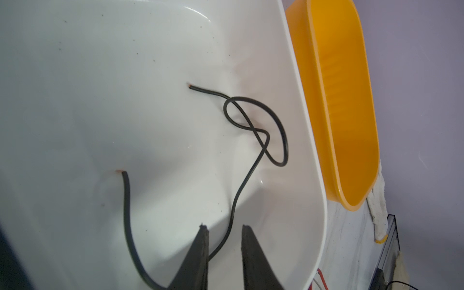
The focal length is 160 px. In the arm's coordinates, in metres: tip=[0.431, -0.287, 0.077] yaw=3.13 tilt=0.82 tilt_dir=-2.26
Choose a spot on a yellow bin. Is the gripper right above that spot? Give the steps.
Yellow bin: pixel (324, 23)
Going straight down, the gripper lands at: (190, 215)
Gap right in the picture ~ 0.188 m
Gap up in the picture ~ 0.237 m
Picture right, in the arm's axes = (cos(yaw), sin(yaw)) = (cos(3.13), sin(3.13)) = (-1.000, 0.012)
Picture up, in the arm's axes = (-sin(yaw), cos(yaw)) = (-0.012, -1.000)
Move = gap right * picture right + gap up * picture up = 0.188 * (-1.000, 0.012) + 0.237 * (-0.012, -1.000) = (-0.191, -0.235) m
Goal = tip + move = (0.431, -0.287) + (-0.191, -0.235) = (0.240, -0.522) m
Length of the move = sqrt((-0.191)**2 + (-0.235)**2) = 0.303 m
Lined up (within 0.02 m)? 0.303 >= 0.02, so no
